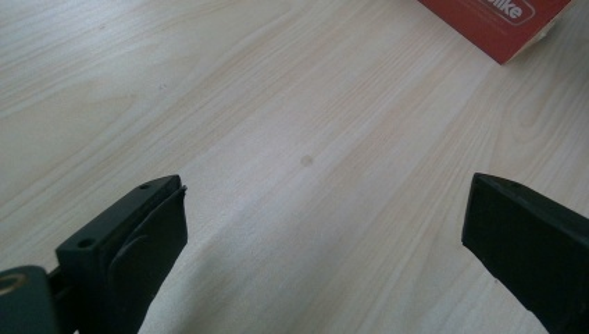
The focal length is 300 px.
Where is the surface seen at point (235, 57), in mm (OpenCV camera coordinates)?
(-34, -63, 172)

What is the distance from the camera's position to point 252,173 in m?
0.144

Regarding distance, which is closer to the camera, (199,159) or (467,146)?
(199,159)

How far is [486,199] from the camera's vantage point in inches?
3.30

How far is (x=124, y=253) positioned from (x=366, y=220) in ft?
0.346

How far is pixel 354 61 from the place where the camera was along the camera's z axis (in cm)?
18.4

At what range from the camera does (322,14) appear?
198 mm

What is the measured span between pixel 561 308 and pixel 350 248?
0.078 meters

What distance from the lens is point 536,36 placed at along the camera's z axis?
18.7 centimetres

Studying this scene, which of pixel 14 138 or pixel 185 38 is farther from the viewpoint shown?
pixel 185 38

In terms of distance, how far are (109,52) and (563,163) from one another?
10.37 inches

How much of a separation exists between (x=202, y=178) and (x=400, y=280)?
10.0 cm

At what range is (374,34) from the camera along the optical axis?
7.76 inches

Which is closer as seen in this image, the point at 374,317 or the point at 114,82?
the point at 374,317

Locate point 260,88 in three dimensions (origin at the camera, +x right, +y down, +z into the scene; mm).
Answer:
(-19, -43, 166)

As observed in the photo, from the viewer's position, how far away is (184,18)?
0.590 ft

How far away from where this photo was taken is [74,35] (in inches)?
6.45

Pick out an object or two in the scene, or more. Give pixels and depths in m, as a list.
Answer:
- box (500, 21): 0.190 m
